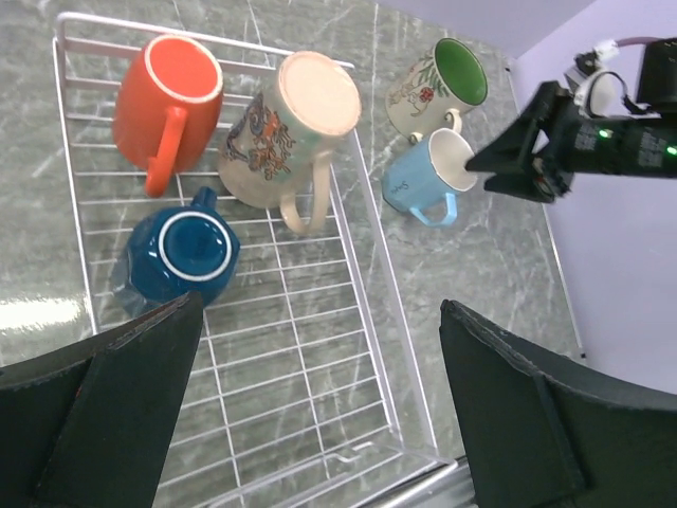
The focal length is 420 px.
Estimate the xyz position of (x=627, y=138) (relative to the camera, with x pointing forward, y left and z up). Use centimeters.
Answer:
(38.7, -27.5, 11.2)

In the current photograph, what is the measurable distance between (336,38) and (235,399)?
51.3 cm

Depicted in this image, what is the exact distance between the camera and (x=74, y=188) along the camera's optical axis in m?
0.314

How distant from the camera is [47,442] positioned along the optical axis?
0.234 ft

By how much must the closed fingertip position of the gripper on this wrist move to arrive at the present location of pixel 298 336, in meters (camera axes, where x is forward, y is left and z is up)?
(0.314, 0.037, -0.071)

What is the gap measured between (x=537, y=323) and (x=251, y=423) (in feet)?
1.683

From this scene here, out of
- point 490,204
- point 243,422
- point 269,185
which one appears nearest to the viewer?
point 269,185

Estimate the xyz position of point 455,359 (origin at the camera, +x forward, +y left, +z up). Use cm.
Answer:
(13.0, -3.7, -3.2)

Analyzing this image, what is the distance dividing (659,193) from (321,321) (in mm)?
622

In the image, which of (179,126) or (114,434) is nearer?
(114,434)

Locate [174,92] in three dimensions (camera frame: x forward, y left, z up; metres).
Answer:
(0.297, 0.118, 0.119)

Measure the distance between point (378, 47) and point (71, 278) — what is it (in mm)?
544

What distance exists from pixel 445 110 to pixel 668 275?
0.480m

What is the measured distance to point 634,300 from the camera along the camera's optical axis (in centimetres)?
72.5

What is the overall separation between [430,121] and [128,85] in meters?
0.408

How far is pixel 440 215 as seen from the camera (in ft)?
2.072

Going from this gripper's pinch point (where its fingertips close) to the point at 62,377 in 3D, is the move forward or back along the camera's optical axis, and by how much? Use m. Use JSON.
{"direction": "back", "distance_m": 0.073}

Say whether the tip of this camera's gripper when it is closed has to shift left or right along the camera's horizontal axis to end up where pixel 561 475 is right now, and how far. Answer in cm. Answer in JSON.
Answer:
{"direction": "right", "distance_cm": 4.4}

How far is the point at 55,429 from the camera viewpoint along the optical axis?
0.241ft

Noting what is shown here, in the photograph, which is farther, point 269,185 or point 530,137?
point 530,137

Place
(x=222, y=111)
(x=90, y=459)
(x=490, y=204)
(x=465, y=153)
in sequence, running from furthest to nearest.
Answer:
(x=490, y=204)
(x=465, y=153)
(x=222, y=111)
(x=90, y=459)

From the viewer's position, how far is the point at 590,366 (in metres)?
0.790

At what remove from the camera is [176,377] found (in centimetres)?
12.7

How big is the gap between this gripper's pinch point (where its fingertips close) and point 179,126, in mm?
225

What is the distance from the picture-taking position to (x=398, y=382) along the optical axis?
518 mm

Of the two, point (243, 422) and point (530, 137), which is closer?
point (243, 422)

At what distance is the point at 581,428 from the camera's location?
2.48 inches
